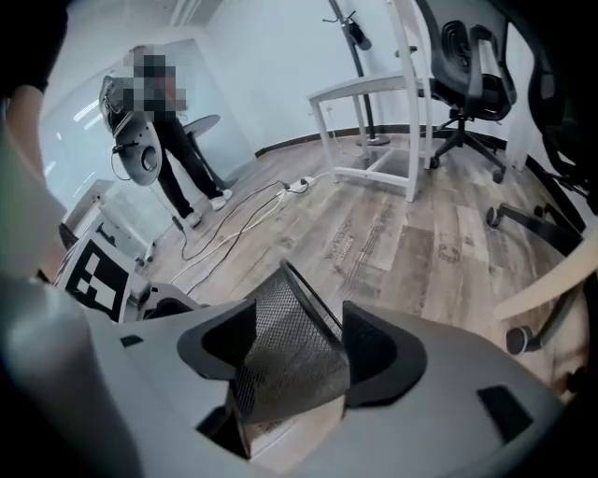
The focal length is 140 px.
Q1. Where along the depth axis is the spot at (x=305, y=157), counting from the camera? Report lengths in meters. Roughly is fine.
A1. I'd estimate 1.23 meters.

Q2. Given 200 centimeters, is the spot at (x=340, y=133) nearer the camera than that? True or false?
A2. true

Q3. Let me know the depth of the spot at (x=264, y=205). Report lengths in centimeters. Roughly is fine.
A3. Around 80 centimeters.

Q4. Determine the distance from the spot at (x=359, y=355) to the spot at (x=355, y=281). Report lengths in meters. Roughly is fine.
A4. Somewhere around 0.31 meters.

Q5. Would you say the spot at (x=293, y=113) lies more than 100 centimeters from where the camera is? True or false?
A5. true

